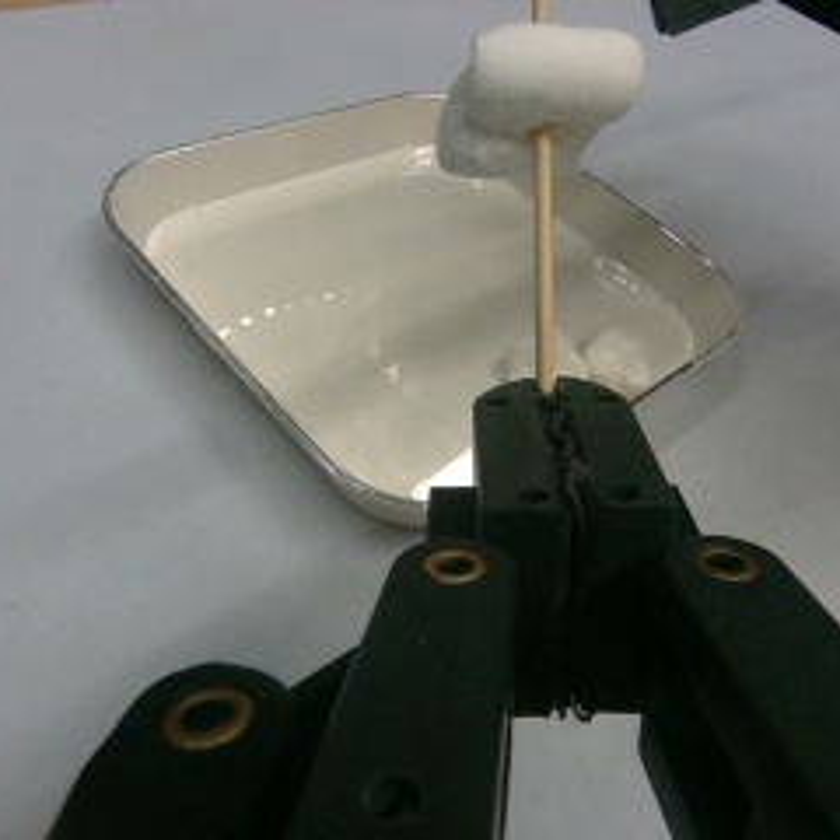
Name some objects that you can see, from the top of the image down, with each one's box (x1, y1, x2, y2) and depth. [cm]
white marshmallow: [438, 24, 644, 178]; 14.0 cm
white metal tray: [105, 94, 742, 525]; 22.7 cm
white marshmallow: [584, 326, 651, 399]; 22.7 cm
white marshmallow: [500, 332, 588, 382]; 22.2 cm

